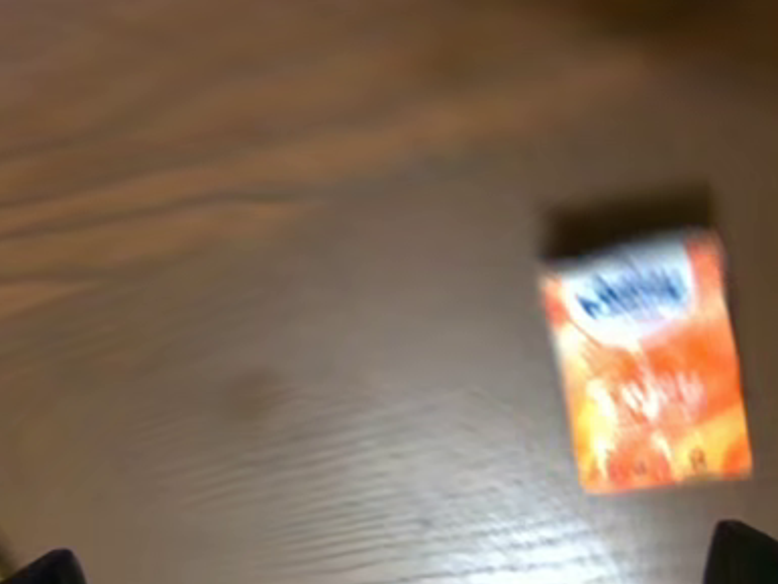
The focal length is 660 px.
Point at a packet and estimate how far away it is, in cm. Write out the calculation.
Pixel: (637, 312)
Endpoints: (628, 244), (662, 486)
Apparent size = sqrt((662 - 628)^2 + (486 - 244)^2) = 244 px
Real size: about 7.5 cm
Depth = focal length * real size / apparent size = 660 * 7.5 / 244 = 20.3 cm
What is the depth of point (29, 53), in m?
0.237
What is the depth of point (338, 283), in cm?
23.5
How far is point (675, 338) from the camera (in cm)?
19.0
